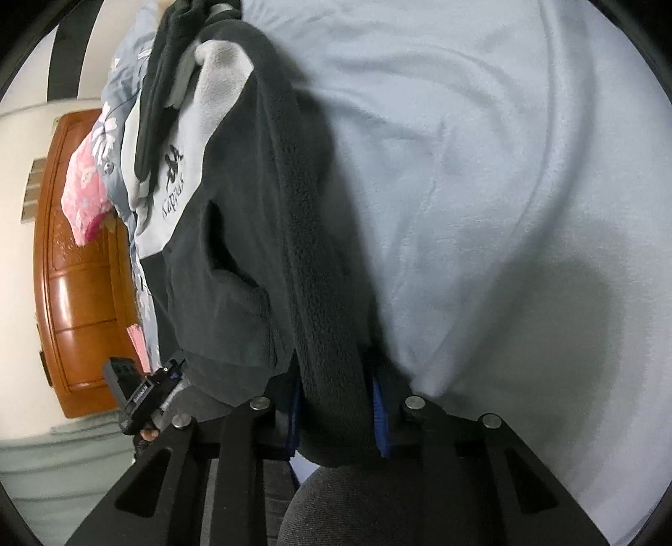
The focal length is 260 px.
(1) how far away is the surface at [363, 180] from the camera in this shot
(Unit: centimetres)
Solution: about 9.3 cm
(2) how far away is the surface at [489, 341] from the camera in this shot
(Unit: centimetres)
Solution: about 7.8 cm
(3) how far away is the surface at [381, 418] from the camera in this shot
(Unit: centimetres)
Solution: about 7.4 cm
(4) how far away is the surface at [229, 280] from the camera in this shot
(Unit: centimetres)
Solution: about 14.8 cm
(5) how far away is the surface at [450, 181] from the camera in this shot
(Unit: centimetres)
Solution: about 7.6 cm
(6) how far away is the surface at [412, 195] from the camera in this shot
(Unit: centimetres)
Solution: about 8.6 cm
(7) What distance separates the surface at [391, 313] from the camera (centimetres)?
Solution: about 9.9 cm
